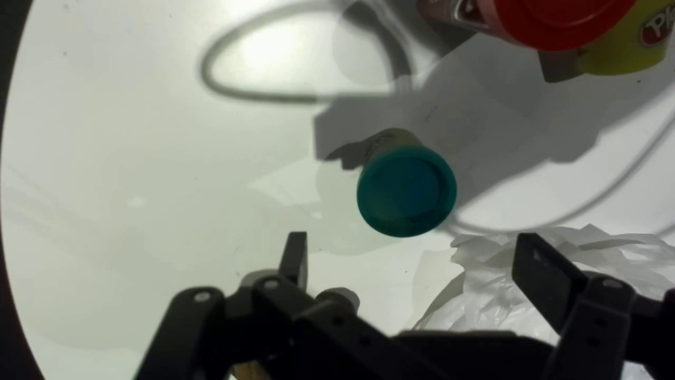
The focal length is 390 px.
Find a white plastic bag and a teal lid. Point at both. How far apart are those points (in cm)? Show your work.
White plastic bag: pixel (634, 257), depth ≈ 26.1 cm
Teal lid: pixel (406, 190), depth ≈ 19.9 cm
Difference in the image plane ≈ 17.0 cm
Depth difference = 26.1 - 19.9 = 6.2 cm
Distance = √(difference in the image plane² + depth difference²) = √(17.0² + 6.2²) = 18.1 cm
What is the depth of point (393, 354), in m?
0.079
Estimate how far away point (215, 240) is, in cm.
27.7
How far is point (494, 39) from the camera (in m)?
0.214
